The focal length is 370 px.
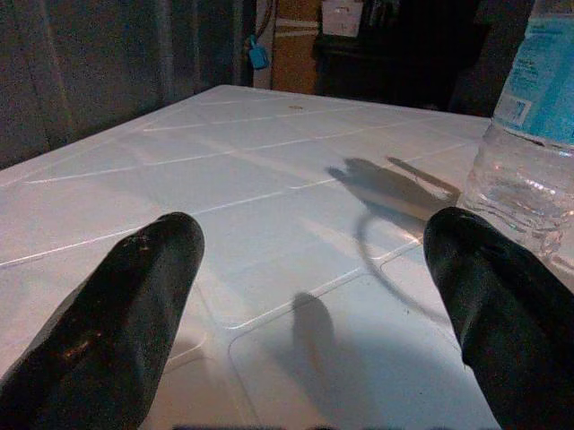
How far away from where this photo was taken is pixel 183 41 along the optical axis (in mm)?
586

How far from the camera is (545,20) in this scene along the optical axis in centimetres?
17.2

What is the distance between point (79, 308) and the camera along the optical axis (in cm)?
6.1

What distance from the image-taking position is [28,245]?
8.76 inches

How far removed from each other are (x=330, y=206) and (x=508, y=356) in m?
0.234

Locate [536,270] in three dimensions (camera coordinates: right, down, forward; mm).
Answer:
(47, 11, 69)

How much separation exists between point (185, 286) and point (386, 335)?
4.91 inches

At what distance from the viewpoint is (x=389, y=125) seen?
0.566 m

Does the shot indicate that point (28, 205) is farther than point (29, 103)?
No

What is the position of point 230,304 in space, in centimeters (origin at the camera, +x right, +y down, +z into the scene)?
(-3.1, 4.7, 19.2)

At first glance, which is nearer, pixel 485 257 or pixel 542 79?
pixel 485 257

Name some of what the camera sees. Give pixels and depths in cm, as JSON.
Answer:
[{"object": "bottle", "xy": [531, 151], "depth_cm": 18.8}]

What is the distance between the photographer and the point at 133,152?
36.7cm

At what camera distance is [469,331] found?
0.079 m

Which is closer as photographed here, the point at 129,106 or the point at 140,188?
the point at 140,188

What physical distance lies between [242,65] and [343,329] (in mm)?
782

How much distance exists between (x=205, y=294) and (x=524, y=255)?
0.519 ft

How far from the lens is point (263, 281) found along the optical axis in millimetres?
209
